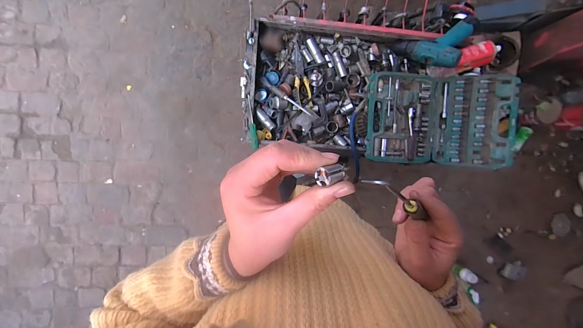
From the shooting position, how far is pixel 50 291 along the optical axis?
1.362 m

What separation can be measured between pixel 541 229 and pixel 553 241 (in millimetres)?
131

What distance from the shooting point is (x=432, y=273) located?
26.3cm

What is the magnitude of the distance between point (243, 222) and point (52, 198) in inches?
67.34

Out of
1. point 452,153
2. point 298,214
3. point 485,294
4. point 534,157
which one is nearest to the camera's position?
point 298,214

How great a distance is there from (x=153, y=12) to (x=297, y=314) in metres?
1.596

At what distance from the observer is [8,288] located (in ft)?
4.394

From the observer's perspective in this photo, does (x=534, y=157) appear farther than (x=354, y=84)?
Yes

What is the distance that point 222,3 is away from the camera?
4.298ft

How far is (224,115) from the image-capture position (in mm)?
1386

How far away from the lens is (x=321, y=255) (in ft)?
0.908

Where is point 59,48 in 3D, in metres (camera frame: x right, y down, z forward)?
(-1.218, -0.605, 1.302)

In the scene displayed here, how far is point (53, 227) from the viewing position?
135.4 cm

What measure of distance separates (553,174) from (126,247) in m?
2.522

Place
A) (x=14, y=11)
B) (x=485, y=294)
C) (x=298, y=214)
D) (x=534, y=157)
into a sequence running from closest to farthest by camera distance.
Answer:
(x=298, y=214) < (x=14, y=11) < (x=534, y=157) < (x=485, y=294)

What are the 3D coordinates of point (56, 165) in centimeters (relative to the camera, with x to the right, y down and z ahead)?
(-126.4, 0.8, 133.3)

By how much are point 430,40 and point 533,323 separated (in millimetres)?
2283

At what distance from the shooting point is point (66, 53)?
4.282ft

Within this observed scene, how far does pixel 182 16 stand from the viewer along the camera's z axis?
1.304 meters

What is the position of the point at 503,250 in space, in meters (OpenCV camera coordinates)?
(1.387, 0.569, 1.626)

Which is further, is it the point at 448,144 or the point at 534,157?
the point at 534,157

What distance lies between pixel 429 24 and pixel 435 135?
341mm

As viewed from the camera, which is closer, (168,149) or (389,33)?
(389,33)
